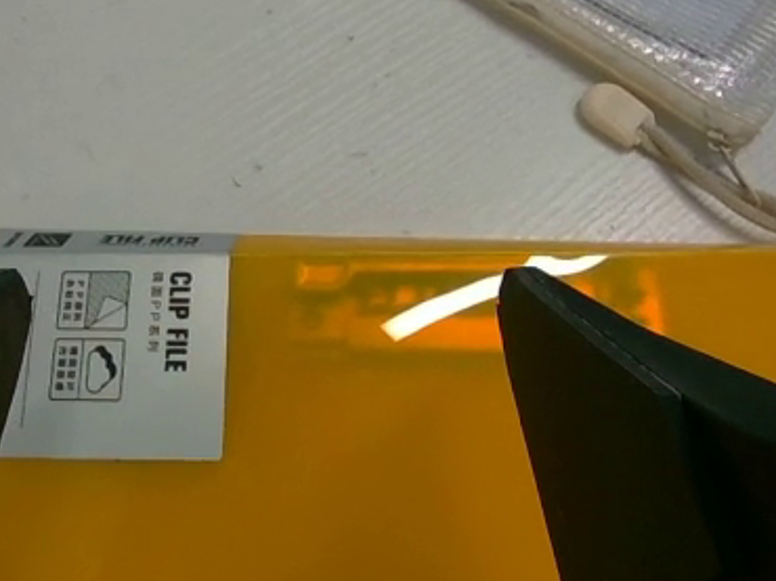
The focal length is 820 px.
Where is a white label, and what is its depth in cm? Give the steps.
Pixel: (128, 332)
Opposite edges: (99, 459), (104, 234)
Apparent span = √((104 - 99)² + (459 - 234)²) = 225 px
Actual span ≈ 6.0 cm
Depth = focal length × actual span / apparent span = 820 × 6.0 / 225 = 21.9 cm
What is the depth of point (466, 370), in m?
0.21
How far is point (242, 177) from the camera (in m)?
0.24
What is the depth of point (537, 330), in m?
0.13
